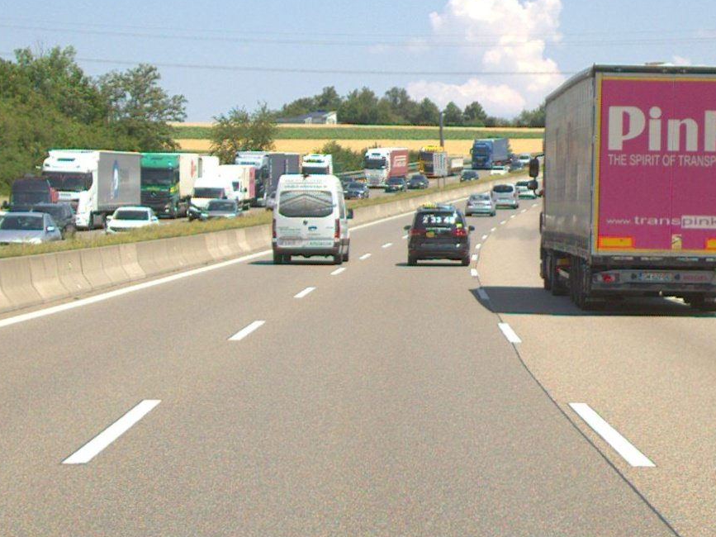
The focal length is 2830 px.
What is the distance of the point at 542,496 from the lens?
52.3 feet

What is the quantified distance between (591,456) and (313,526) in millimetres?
4810

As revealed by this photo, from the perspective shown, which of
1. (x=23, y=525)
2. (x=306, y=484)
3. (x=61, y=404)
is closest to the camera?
(x=23, y=525)

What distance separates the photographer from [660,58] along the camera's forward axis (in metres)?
44.1

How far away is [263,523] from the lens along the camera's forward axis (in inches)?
564

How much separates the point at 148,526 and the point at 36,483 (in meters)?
2.31

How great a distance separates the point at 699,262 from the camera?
44.4m

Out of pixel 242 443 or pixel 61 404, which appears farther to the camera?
pixel 61 404

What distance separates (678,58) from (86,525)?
102 ft

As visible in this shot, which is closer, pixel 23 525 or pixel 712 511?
pixel 23 525

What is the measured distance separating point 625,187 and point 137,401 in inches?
850

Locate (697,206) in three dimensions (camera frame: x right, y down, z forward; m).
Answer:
(5.30, -0.96, 44.14)

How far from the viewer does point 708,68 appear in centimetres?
4382

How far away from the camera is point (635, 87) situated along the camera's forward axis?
43770mm

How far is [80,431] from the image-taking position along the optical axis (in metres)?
20.1

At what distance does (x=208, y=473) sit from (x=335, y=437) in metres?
2.75

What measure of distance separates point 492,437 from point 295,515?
17.5ft

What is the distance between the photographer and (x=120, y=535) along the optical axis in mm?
13700

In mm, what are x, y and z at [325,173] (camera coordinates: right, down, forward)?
(-887, -2641, 78733)

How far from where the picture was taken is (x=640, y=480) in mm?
16919

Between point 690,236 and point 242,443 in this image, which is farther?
point 690,236

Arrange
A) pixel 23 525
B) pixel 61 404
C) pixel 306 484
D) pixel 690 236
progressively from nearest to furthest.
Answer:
pixel 23 525 < pixel 306 484 < pixel 61 404 < pixel 690 236

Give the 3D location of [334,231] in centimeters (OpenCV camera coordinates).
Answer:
(-65, -102, 7865)
